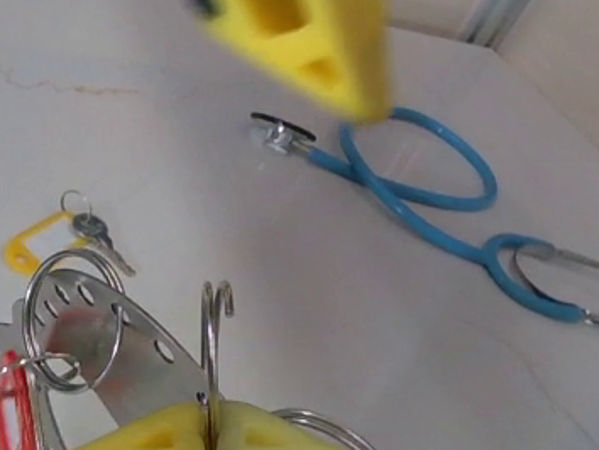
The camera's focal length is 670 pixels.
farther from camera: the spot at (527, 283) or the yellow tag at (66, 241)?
spot at (527, 283)
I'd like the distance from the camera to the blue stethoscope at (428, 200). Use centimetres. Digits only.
46.6
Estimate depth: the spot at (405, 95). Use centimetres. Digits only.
59.4
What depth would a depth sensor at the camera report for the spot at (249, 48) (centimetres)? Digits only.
11.7
